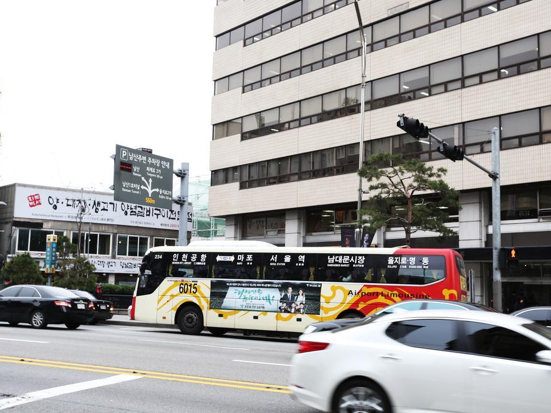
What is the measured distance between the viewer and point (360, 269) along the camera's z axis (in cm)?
1980

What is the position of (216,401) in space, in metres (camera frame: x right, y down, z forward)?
(-0.78, 2.60, 8.52)

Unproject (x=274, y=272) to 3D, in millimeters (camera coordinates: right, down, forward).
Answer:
(-40, 2158, 20938)

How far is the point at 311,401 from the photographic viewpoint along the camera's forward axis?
276 inches

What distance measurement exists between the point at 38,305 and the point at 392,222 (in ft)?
48.9

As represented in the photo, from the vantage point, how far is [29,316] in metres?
20.8

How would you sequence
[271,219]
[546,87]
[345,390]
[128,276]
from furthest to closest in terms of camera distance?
[128,276], [271,219], [546,87], [345,390]

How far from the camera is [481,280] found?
100 ft

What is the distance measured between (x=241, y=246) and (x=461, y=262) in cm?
719

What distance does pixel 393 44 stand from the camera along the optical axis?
112 feet

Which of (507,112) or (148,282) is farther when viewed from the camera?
(507,112)

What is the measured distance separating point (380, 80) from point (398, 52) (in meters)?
1.77

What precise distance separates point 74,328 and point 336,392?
662 inches

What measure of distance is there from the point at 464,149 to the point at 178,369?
73.6ft

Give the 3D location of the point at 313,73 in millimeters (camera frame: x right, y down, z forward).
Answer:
(2260, -7897, 37996)

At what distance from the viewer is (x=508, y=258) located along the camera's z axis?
2035 cm

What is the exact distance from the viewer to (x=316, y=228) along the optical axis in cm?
3840

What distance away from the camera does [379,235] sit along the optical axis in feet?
112

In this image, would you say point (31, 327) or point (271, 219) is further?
point (271, 219)

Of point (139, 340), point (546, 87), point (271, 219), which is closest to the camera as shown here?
point (139, 340)

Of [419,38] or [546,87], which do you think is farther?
[419,38]

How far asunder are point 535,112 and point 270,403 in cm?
2383

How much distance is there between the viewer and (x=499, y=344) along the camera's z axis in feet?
21.1
